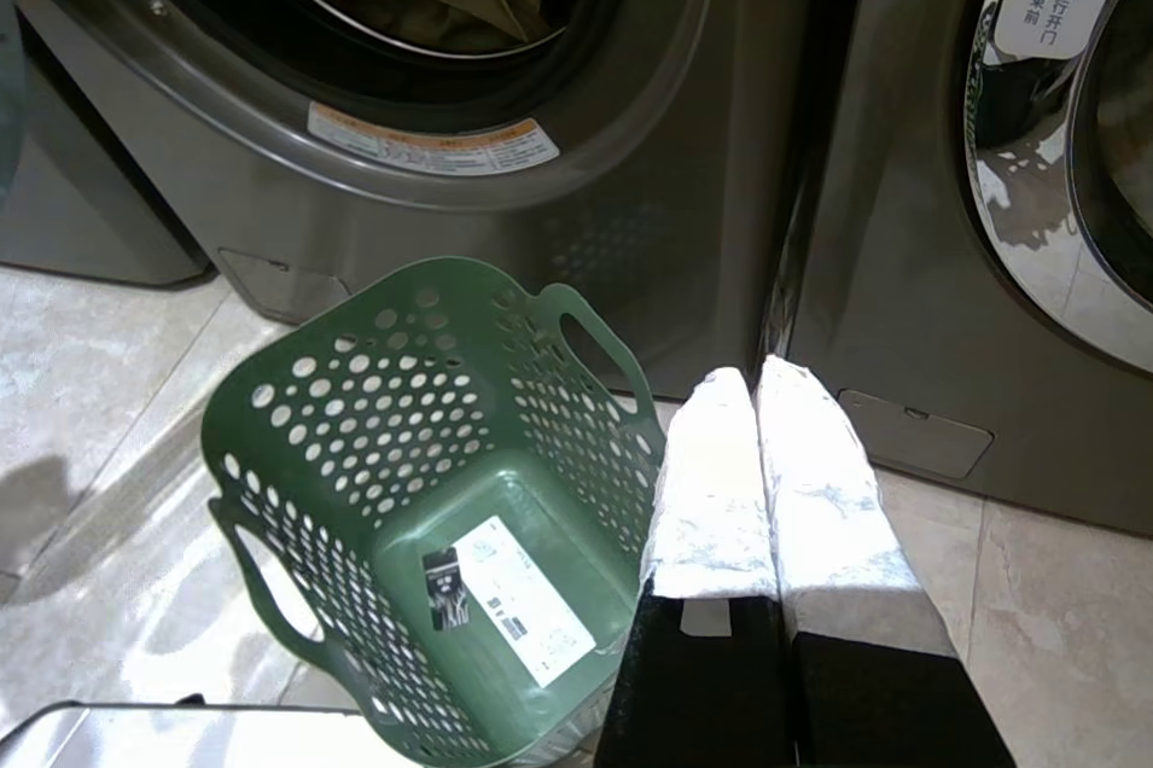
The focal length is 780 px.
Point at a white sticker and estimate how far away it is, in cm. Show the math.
Location: (543, 632)
Opposite edges: (469, 533), (570, 667)
Size in the image = √((570 − 469)² + (667 − 533)²) = 168 px
Real size ≈ 19.3 cm
Distance from the camera = focal length × real size / size in the image = 780 × 19.3 / 168 = 89.6 cm
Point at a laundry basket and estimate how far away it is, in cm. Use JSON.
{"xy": [430, 457], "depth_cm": 85.2}
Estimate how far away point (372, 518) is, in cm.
84.9
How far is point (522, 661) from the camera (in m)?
0.82
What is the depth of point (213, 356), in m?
1.00
